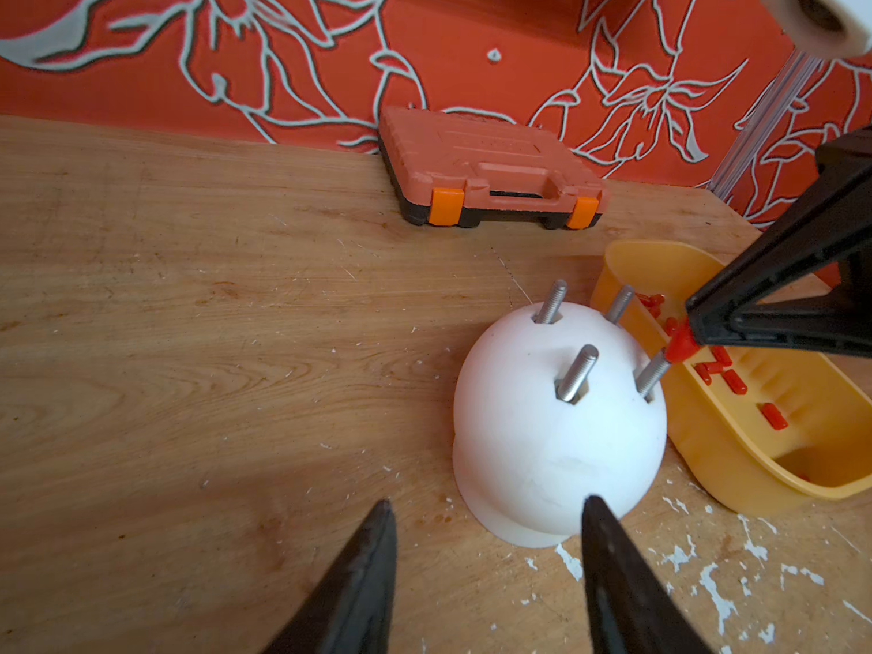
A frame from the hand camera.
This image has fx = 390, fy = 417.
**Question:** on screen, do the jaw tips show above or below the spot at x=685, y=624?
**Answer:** above

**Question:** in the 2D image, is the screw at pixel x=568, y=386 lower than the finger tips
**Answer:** no

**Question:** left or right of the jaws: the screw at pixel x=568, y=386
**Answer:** right

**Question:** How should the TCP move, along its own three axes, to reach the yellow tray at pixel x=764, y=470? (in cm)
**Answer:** 17.3 cm to the right / 11.0 cm down / 10.6 cm forward

